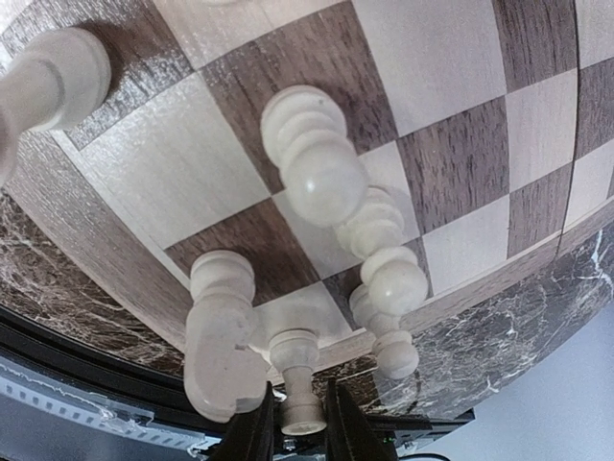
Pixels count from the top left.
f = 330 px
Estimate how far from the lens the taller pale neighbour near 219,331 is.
About 2.4 inches
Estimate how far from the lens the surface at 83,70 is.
About 1.6 inches
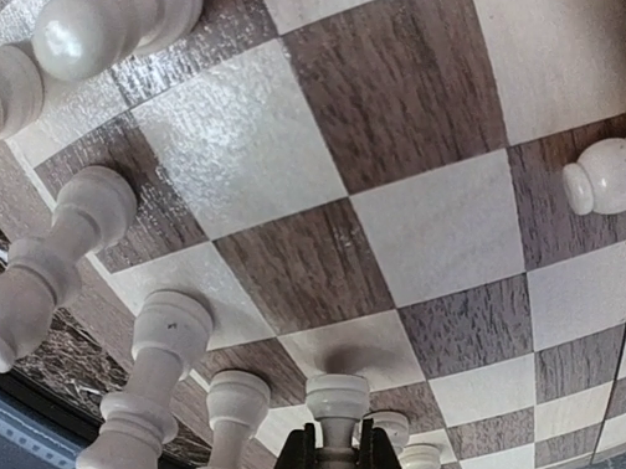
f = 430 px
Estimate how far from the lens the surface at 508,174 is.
About 2.8 inches
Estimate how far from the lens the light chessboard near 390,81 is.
About 2.5 inches
